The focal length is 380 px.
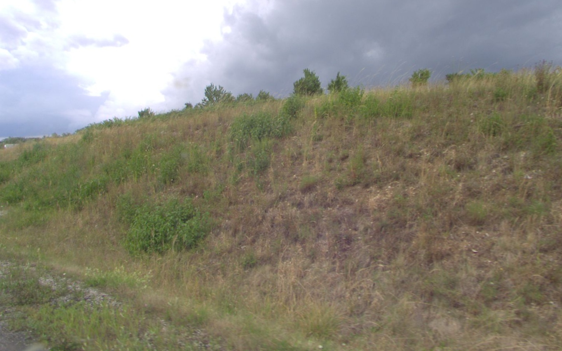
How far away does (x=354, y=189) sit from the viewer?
6.85 m

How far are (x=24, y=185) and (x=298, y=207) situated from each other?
10709mm

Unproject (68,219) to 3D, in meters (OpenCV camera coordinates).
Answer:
(-5.43, 1.07, 9.69)

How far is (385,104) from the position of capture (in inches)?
342

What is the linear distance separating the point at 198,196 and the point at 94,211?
3.14m

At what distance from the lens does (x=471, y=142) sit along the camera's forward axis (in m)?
6.73

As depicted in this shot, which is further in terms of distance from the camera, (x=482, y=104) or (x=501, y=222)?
(x=482, y=104)

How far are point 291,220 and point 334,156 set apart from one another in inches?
77.1

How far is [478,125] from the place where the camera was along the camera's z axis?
6.86m

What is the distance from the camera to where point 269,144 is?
351 inches

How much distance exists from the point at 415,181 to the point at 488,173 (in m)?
1.09

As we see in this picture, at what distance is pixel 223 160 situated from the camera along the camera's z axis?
9.43 meters

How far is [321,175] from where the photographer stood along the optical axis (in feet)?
24.3

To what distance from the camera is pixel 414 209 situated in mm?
5960

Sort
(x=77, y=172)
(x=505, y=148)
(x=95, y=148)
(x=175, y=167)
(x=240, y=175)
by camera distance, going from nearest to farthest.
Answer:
1. (x=505, y=148)
2. (x=240, y=175)
3. (x=175, y=167)
4. (x=77, y=172)
5. (x=95, y=148)

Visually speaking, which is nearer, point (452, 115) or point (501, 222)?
point (501, 222)

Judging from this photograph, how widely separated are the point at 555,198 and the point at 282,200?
4.21 m

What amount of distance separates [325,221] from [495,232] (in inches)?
95.3

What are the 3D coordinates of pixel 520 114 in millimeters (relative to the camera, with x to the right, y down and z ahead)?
(4228, -1037, 6789)

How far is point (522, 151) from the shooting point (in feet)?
20.2

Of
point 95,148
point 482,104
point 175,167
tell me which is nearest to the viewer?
point 482,104

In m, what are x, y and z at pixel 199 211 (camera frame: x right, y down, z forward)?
(-1.68, 0.71, 7.81)

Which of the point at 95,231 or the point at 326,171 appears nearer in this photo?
the point at 326,171
